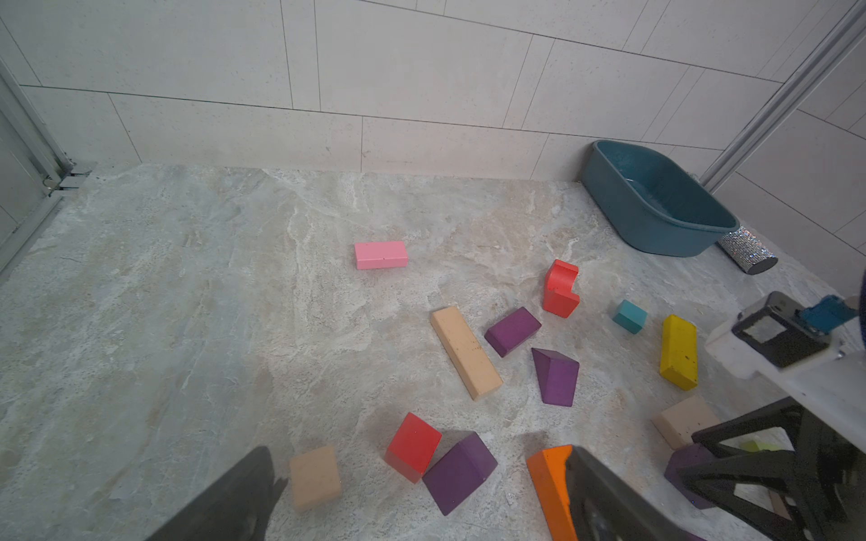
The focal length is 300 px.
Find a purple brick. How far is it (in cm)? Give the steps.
Pixel: (467, 465)
Endpoints: (432, 496), (487, 448)
Span in the image = √((487 - 432)² + (496 - 448)²) = 73 px
Actual span ≈ 5.1 cm
Distance = focal length × actual span / span in the image = 300 × 5.1 / 73 = 21.0 cm
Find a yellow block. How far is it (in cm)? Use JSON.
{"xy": [678, 370], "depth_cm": 31.7}
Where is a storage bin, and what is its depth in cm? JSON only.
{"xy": [674, 199], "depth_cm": 56.1}
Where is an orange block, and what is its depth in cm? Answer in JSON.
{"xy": [545, 463], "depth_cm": 22.7}
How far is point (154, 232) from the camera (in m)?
0.337
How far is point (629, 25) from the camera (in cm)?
44.5
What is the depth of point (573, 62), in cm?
46.3
